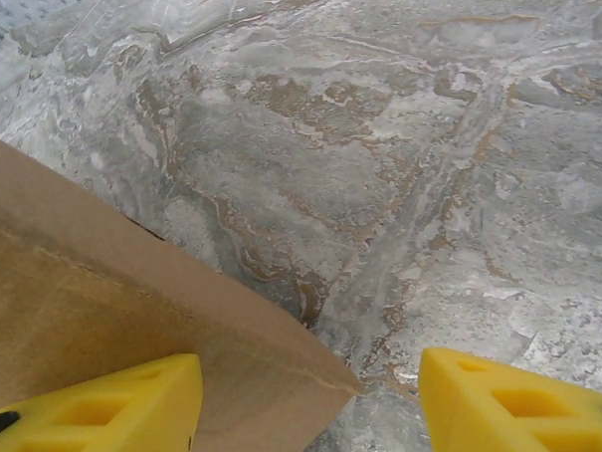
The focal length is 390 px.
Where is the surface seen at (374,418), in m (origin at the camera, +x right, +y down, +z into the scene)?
(0.036, 0.094, 0.189)

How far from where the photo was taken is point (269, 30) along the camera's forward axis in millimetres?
316

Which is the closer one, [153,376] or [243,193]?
[153,376]

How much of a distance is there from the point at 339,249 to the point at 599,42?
165 millimetres

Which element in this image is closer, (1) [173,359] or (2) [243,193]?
(1) [173,359]

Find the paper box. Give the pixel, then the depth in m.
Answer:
(105, 292), 0.076 m

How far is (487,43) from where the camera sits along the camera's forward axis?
0.707 ft

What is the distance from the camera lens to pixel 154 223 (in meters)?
0.32

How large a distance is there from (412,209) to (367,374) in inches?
3.52

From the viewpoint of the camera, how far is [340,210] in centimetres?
23.3

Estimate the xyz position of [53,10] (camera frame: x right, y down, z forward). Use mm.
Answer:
(-401, -348, 622)

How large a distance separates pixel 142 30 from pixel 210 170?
239 millimetres

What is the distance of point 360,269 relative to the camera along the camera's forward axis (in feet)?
0.71

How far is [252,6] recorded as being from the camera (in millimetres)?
337

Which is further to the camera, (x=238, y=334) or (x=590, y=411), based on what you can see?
(x=238, y=334)

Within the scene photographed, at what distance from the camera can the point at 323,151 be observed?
25.2 centimetres

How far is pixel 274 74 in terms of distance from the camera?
29.7 centimetres

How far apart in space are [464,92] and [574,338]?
13.5cm
